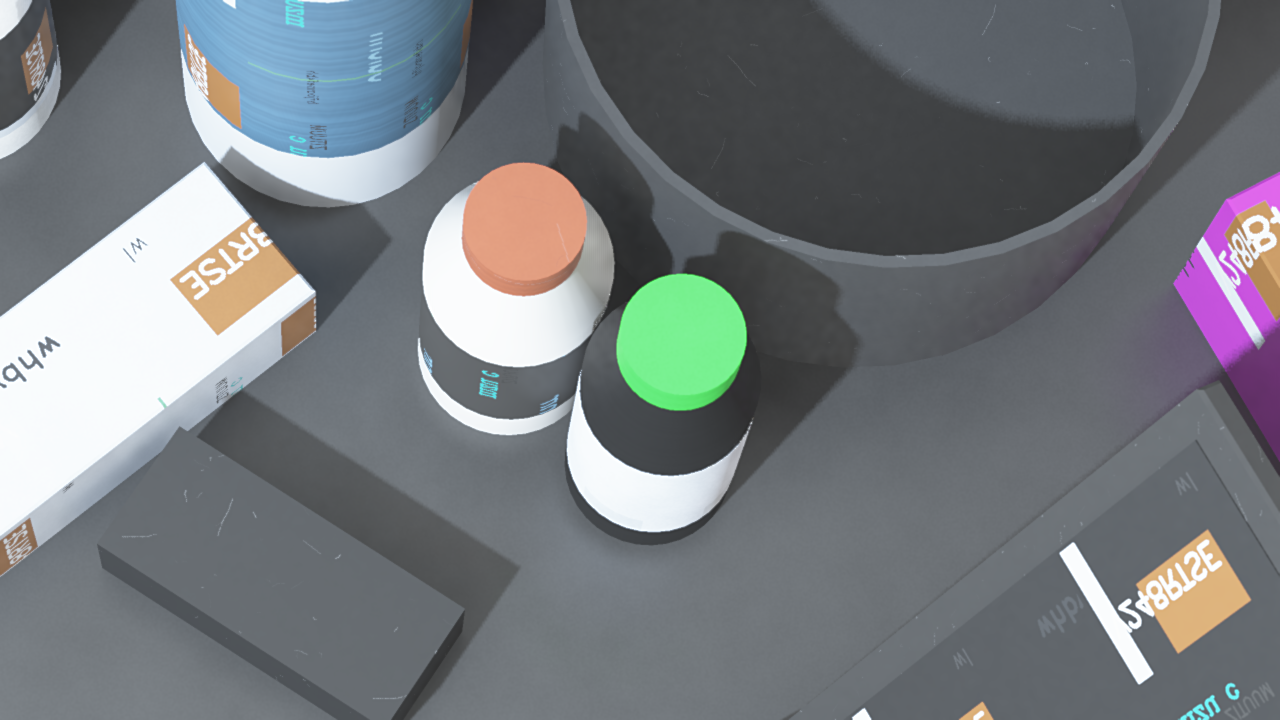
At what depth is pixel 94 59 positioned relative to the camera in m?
1.141

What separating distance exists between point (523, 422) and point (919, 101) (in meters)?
0.143

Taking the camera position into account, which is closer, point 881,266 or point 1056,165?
point 881,266

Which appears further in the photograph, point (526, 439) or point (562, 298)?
point (526, 439)

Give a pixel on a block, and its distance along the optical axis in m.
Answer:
[279,584], 1.076 m

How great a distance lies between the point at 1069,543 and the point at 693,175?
0.627 ft

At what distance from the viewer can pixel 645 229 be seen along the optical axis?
108.9cm

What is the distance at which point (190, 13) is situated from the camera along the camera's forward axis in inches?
41.22

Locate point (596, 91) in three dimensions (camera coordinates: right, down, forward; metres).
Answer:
(-0.011, -0.066, 1.047)

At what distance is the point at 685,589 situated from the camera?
43.70 inches

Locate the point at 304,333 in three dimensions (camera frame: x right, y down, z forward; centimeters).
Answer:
(-8.8, -0.7, 111.6)

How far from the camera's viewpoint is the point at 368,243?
1131 mm

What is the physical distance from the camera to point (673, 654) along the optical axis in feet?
3.625

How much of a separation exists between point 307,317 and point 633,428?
0.118 metres

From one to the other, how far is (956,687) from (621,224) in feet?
0.513

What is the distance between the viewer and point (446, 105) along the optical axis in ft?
3.640

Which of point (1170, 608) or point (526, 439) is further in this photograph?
point (526, 439)

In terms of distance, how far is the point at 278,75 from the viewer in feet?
3.414
